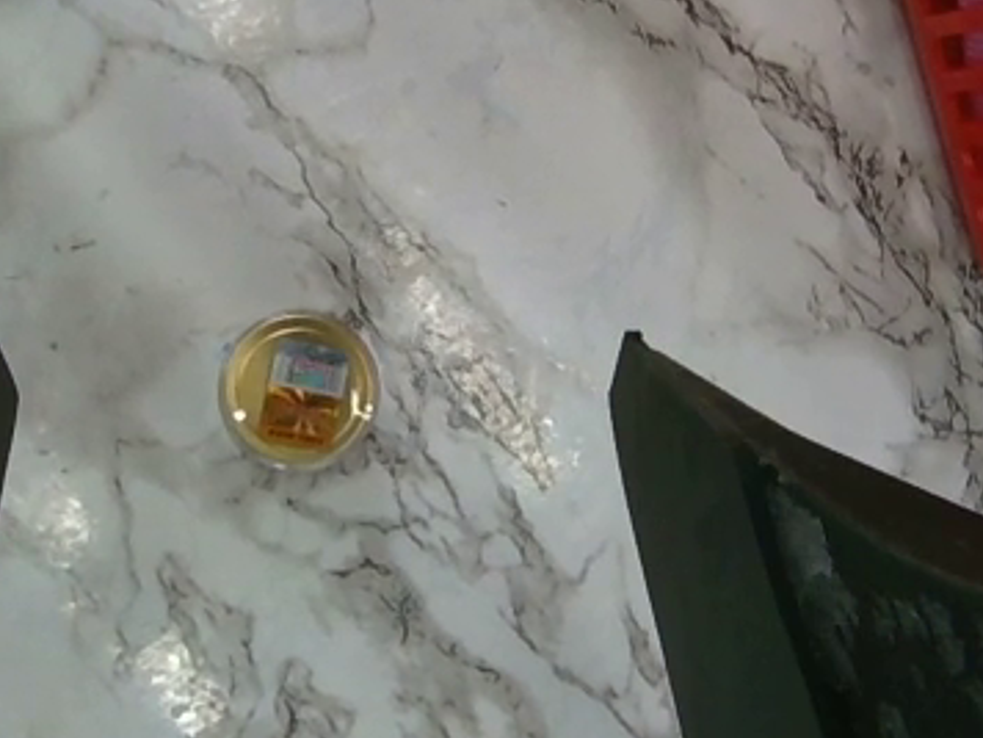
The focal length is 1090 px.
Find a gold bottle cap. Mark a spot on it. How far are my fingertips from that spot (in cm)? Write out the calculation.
Where the fingertips would meet: pixel (308, 382), depth ≈ 14.9 cm
Gold bottle cap: pixel (299, 391), depth ≈ 26.3 cm
Ahead = object depth - fingertip depth = 26.3 - 14.9 = 11.4 cm
Right of the fingertips ≈ -0.7 cm
Down from the fingertips ≈ 1.7 cm
Total distance = sqrt(ahead^2 + right^2 + down^2) = sqrt(11.4^2 + (-0.7)^2 + 1.7^2) = 11.5 cm
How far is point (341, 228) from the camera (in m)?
0.279
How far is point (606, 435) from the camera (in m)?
0.286
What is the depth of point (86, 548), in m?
0.272
